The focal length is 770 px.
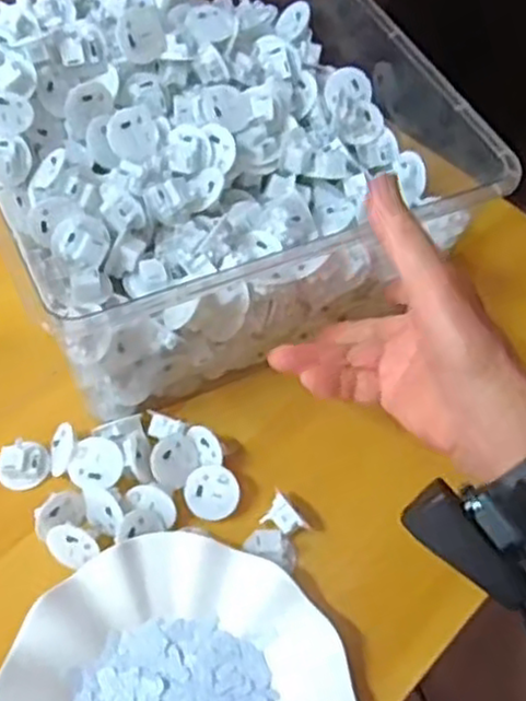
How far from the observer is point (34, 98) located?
49.1 centimetres

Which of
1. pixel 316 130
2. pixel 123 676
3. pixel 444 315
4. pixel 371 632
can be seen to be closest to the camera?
pixel 444 315

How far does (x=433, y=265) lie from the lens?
378mm

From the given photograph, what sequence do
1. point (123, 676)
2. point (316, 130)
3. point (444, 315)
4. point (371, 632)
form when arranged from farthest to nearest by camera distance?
point (316, 130)
point (371, 632)
point (123, 676)
point (444, 315)

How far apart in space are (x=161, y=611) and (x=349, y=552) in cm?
12.1

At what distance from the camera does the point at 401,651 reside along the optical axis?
446 millimetres

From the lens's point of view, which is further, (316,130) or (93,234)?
(316,130)

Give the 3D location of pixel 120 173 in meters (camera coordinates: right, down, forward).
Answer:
(-0.087, -0.108, 0.476)

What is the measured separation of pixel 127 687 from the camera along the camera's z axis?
0.406 m

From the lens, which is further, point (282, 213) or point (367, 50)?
point (367, 50)

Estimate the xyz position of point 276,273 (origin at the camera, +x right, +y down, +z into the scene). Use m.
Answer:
(0.007, -0.043, 0.445)

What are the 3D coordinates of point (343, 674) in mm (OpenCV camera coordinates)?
(44, 175, 410)

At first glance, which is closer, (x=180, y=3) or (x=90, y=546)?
(x=90, y=546)

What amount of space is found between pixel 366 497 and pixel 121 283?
201 mm

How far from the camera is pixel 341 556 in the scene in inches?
18.59

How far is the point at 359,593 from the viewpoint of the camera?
0.462 meters

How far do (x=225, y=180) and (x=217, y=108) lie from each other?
0.162 feet

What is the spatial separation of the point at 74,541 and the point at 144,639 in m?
0.068

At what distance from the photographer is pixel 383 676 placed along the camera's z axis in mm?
437

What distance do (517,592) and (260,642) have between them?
141 mm

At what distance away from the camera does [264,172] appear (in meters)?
0.524

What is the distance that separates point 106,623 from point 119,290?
0.628 ft

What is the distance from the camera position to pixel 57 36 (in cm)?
49.4
